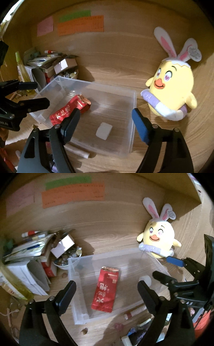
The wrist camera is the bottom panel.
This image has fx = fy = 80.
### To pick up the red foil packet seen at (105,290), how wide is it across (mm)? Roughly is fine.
55 mm

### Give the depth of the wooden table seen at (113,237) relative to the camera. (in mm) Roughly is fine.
346 mm

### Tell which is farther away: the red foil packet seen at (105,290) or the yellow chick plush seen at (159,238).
the yellow chick plush

